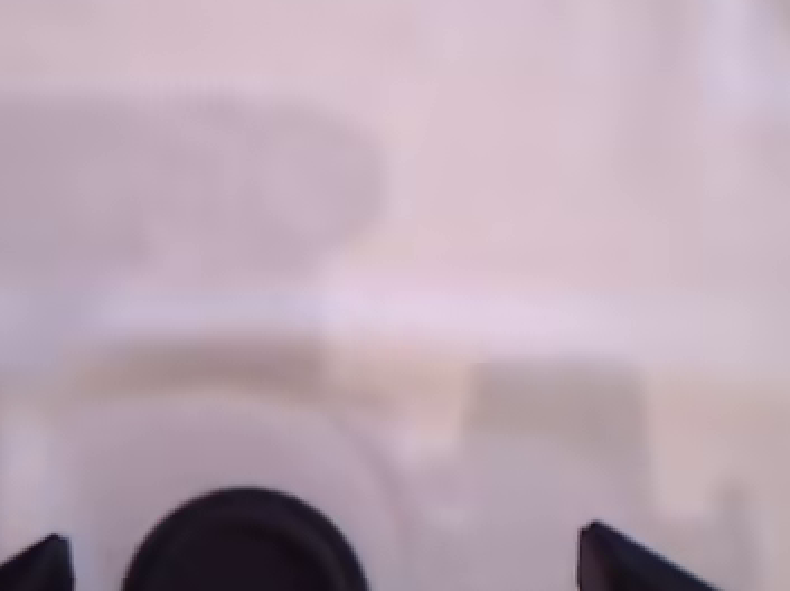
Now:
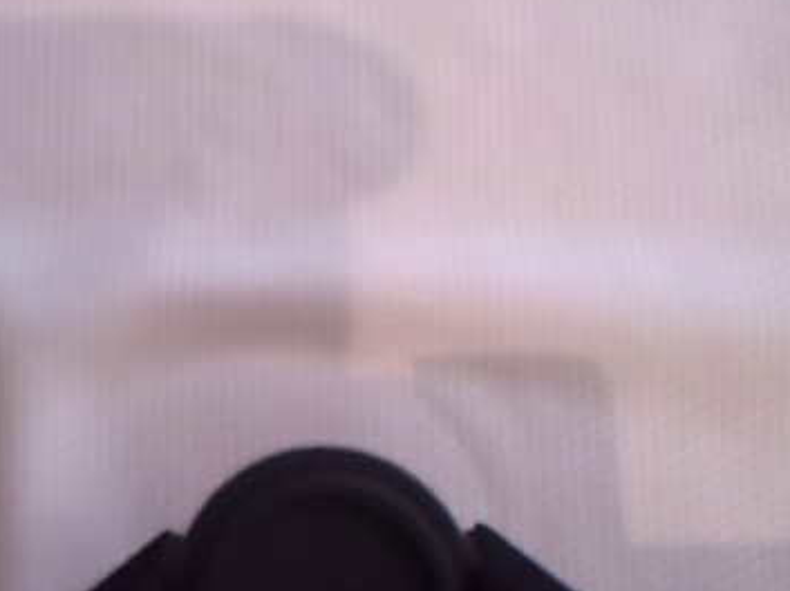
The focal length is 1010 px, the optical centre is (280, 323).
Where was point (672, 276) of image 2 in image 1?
[553, 325]
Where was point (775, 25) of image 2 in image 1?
[639, 116]
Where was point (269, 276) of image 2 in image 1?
[214, 326]
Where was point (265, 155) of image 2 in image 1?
[211, 225]
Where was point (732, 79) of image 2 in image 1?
[603, 161]
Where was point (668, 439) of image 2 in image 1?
[549, 462]
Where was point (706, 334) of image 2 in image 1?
[581, 374]
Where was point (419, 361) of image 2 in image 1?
[340, 397]
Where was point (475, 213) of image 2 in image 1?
[388, 273]
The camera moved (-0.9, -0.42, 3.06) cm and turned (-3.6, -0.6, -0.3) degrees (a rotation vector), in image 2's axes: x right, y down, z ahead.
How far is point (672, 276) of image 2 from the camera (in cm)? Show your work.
Same point in image 1: (553, 325)
Lens distortion: small
Corrected for the turn = (553, 325) rotated by (3.6, 0.6, 0.3) degrees = (565, 263)
Shift in x = 565 - 672 = -107 px
Pixels from centre = 565 - 280 = 285 px
Depth = (focal length * move right - pixels from centre * move ahead) / shift = (1010 * (-0.9) - 285 * 3.06) / (-107) = (-909 - 872.1) / (-107) = -1781.1 / (-107) = 16.6 cm
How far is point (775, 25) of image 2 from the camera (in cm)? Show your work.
Same point in image 1: (639, 116)
Lens distortion: small
Corrected for the turn = (639, 116) rotated by (3.6, 0.6, 0.3) degrees = (658, 50)
Shift in x = 658 - 775 = -117 px
Pixels from centre = 658 - 280 = 378 px
Depth = (focal length * move right - pixels from centre * move ahead) / shift = (1010 * (-0.9) - 378 * 3.06) / (-117) = (-909 - 1156.68) / (-117) = -2065.68 / (-117) = 17.7 cm
